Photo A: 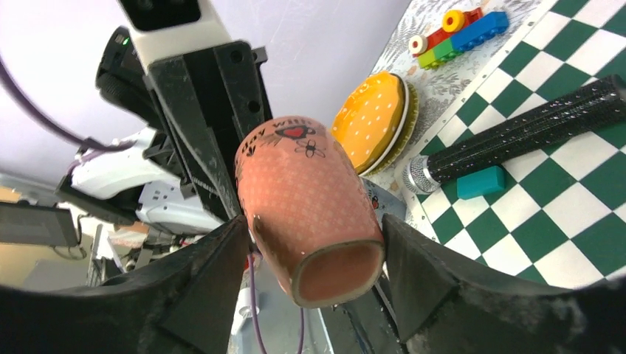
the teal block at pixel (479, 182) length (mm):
53
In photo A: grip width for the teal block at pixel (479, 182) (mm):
27
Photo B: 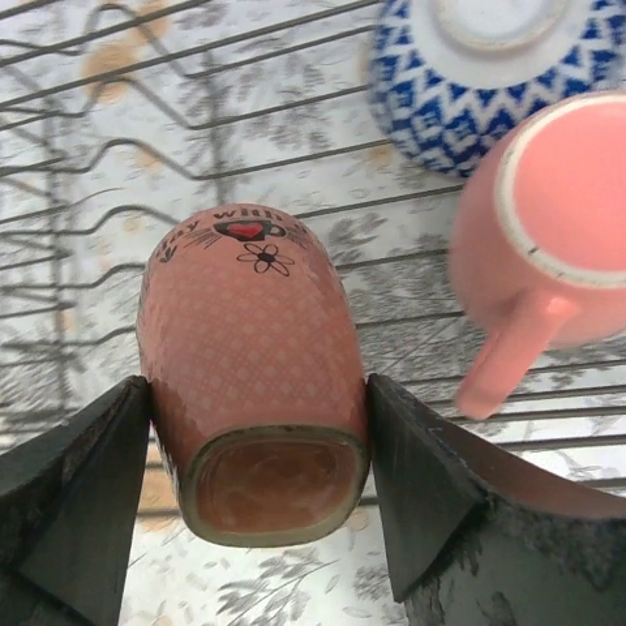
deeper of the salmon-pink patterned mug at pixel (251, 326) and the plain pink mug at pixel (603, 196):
plain pink mug
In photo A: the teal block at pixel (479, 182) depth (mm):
351
